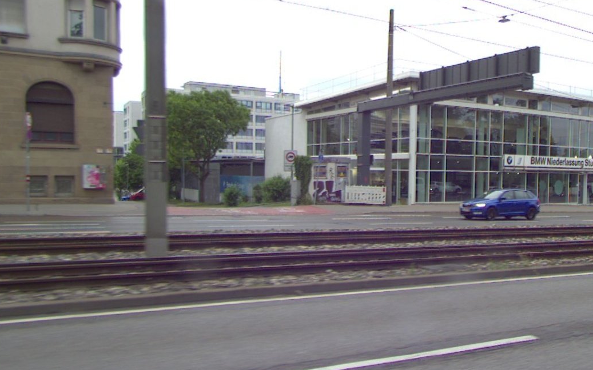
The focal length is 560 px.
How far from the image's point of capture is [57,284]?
25.6ft

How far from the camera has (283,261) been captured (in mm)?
9339

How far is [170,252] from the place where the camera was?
10.2m

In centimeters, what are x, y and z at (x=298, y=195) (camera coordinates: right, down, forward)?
(22, 60, 3235)

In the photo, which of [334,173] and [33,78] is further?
[334,173]

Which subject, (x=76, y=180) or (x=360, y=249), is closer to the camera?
(x=360, y=249)

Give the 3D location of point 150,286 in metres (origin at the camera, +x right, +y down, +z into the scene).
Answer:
(-1.85, 1.27, 7.50)

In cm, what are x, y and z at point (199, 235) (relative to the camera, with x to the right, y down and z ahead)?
(-208, 107, 1274)

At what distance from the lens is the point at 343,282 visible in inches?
331

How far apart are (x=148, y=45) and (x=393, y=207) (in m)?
20.1

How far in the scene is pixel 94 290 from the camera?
734 centimetres

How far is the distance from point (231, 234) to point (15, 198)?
15.8 metres

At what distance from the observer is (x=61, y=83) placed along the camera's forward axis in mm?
26137

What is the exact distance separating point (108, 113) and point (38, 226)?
12.1 metres

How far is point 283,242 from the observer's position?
12.7 m

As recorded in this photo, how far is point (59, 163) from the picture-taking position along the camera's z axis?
26.0m

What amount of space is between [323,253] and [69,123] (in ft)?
62.5

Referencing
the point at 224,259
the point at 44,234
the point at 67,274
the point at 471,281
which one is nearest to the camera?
the point at 67,274

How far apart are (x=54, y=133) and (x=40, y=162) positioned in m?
1.35

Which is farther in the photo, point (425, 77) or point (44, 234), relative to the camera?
point (425, 77)

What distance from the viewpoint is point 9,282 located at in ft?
25.5

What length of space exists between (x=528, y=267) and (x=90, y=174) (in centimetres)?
2111

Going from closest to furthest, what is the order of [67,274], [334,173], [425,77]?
[67,274] < [425,77] < [334,173]
